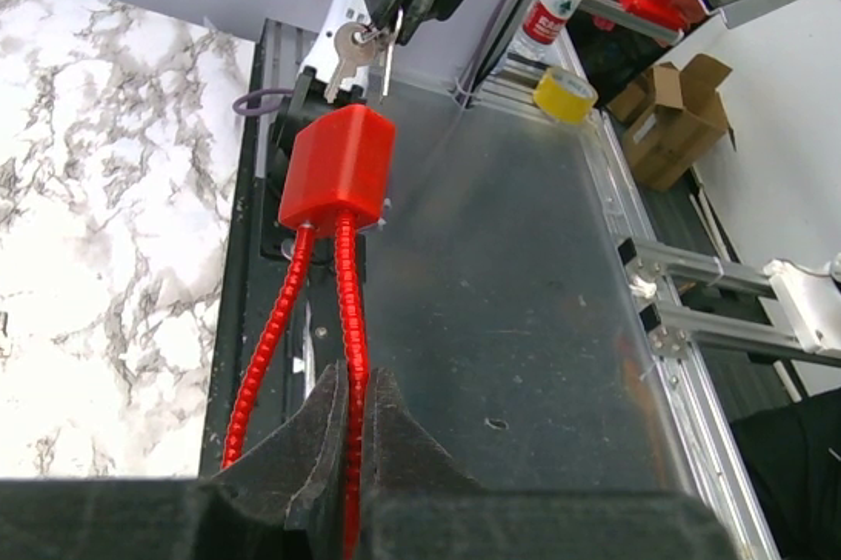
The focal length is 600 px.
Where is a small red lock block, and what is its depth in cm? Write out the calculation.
Position in the image: (343, 153)
Opposite edges: (325, 236), (354, 105)
Apparent span = √((354 - 325)² + (236 - 105)²) = 134 px
Real span ≈ 3.7 cm
Depth = focal length · real span / apparent span = 600 · 3.7 / 134 = 16.6 cm
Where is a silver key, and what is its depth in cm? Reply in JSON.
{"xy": [357, 54], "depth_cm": 18.9}
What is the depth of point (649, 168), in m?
2.533
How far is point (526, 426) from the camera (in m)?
0.618
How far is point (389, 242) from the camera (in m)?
0.687
